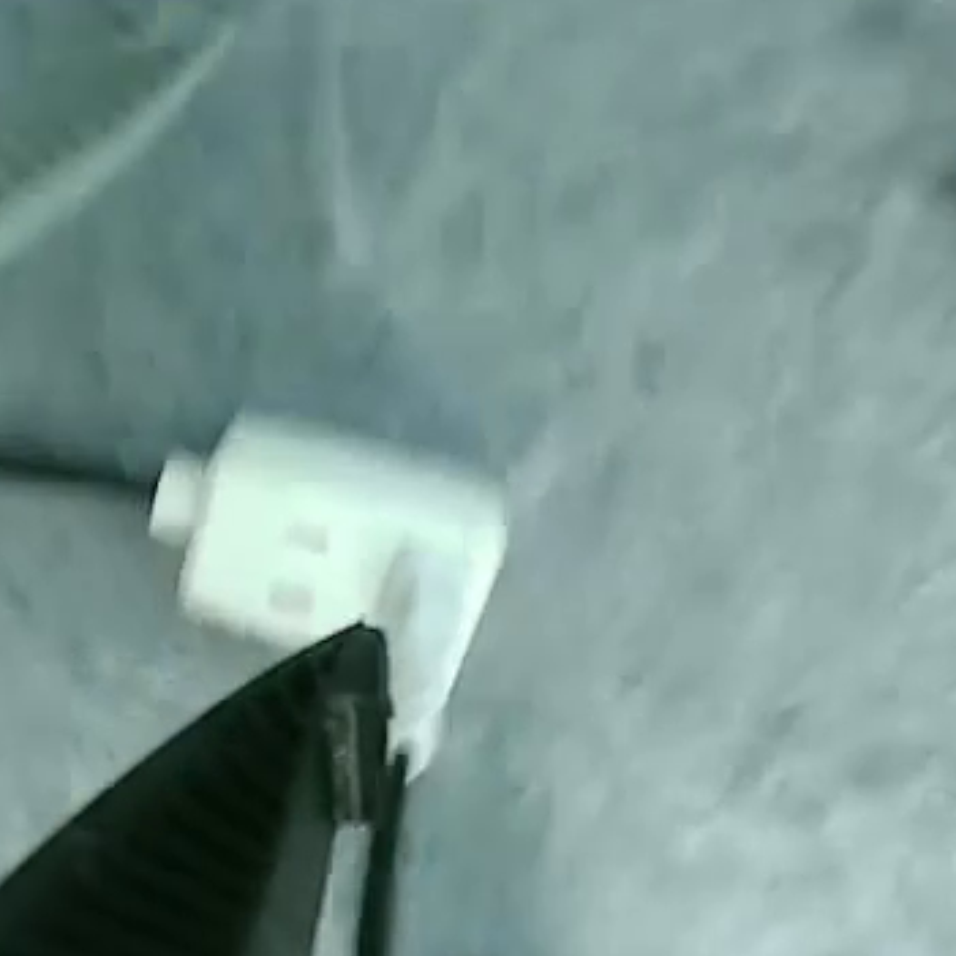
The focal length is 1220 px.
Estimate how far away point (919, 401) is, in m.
0.201
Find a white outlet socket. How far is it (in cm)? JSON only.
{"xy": [330, 551], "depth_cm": 19.3}
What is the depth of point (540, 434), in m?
0.205
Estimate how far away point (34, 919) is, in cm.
8.6
